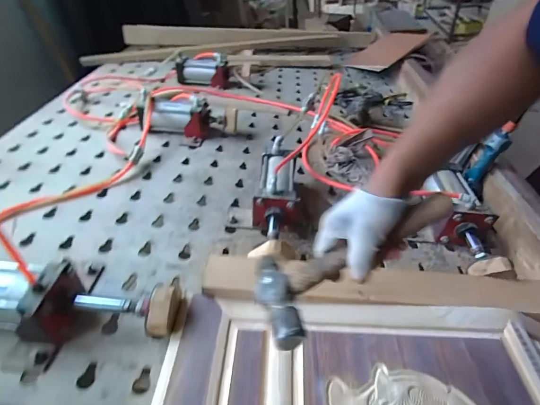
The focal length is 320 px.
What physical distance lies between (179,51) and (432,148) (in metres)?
1.595

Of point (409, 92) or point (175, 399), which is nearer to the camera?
point (175, 399)

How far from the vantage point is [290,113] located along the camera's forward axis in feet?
3.993

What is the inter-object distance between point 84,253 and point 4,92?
63.79 inches

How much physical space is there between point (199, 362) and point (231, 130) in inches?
28.86

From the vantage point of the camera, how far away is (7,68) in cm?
165.9

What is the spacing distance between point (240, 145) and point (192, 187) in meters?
0.263

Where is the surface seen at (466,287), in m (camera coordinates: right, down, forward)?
(0.357, 0.155, 0.577)

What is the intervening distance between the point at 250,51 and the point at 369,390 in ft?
5.456

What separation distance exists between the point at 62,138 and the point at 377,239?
1.068 metres

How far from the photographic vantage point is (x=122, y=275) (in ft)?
2.140

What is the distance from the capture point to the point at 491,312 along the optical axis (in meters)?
0.540

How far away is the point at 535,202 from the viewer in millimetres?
723

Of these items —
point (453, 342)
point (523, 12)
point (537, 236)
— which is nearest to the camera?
point (523, 12)

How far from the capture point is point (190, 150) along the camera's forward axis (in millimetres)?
1014

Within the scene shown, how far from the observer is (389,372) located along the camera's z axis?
47.6 centimetres

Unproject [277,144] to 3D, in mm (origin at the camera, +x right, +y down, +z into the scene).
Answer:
(19, -152, 830)

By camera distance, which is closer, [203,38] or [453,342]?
[453,342]

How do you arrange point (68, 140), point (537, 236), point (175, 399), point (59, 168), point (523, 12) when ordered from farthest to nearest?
1. point (68, 140)
2. point (59, 168)
3. point (537, 236)
4. point (175, 399)
5. point (523, 12)

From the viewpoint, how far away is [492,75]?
0.319m

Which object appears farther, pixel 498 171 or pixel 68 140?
pixel 68 140

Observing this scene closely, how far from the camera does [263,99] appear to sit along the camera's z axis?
50.80 inches

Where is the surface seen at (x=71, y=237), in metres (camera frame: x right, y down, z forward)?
(-0.449, 0.079, 0.719)
